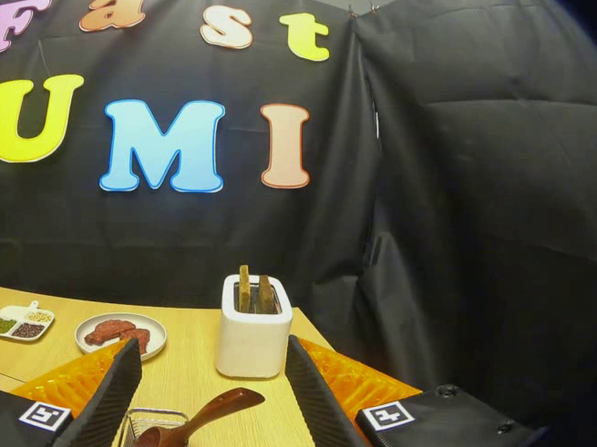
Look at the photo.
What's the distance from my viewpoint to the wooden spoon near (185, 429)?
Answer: 17.4 centimeters
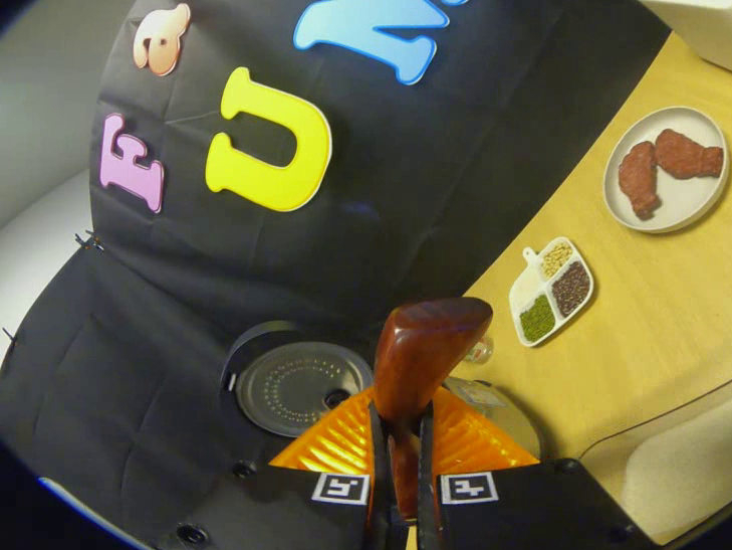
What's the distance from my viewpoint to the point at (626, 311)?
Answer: 30.0 centimeters
